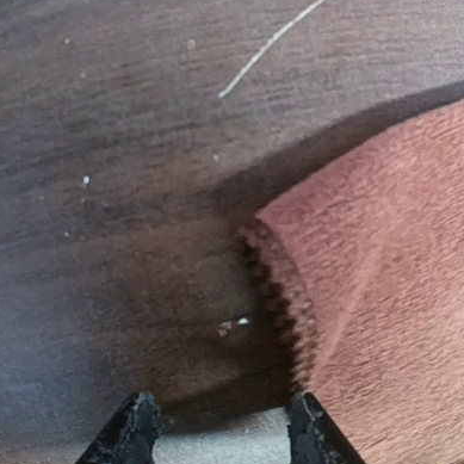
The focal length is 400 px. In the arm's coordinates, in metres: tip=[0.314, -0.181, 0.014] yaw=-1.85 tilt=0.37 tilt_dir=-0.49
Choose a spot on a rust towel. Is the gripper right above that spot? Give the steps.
Rust towel: at (425, 260)
Where the gripper would land: (218, 400)
Gap right in the picture ≈ 0.057 m
Gap up in the picture ≈ 0.038 m
Picture right, in the arm's axes = (cos(yaw), sin(yaw)) = (cos(-1.85), sin(-1.85)) = (-0.276, -0.961)
Picture up, in the arm's axes = (-sin(yaw), cos(yaw)) = (0.961, -0.276)
Move = gap right × picture right + gap up × picture up = 0.057 × (-0.276, -0.961) + 0.038 × (0.961, -0.276) = (0.021, -0.065) m
Goal = tip + move = (0.314, -0.181) + (0.021, -0.065) = (0.335, -0.246) m
Distance to move = √(0.021² + (-0.065)²) = 0.068 m
Lined up (within 0.02 m)? 0.068 ≥ 0.02, so no
